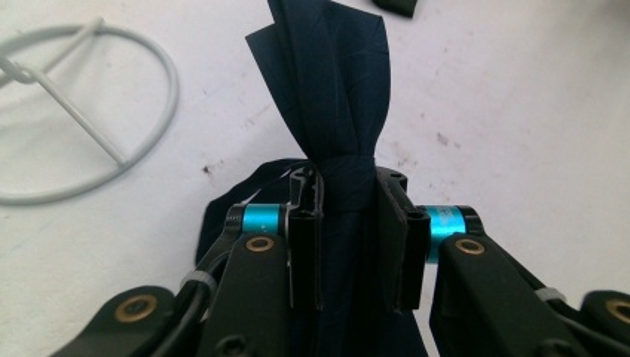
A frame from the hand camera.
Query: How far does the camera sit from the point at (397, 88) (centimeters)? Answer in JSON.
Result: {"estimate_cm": 22.3}
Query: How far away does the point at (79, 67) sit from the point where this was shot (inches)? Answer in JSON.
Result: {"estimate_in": 8.5}
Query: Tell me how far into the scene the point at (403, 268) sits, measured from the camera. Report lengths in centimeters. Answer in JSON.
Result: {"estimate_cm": 7.0}
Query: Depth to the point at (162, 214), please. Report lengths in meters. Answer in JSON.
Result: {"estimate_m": 0.173}
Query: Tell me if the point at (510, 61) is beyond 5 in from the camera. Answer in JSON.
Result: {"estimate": true}
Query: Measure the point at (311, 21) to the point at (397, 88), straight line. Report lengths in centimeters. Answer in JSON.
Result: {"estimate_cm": 15.9}
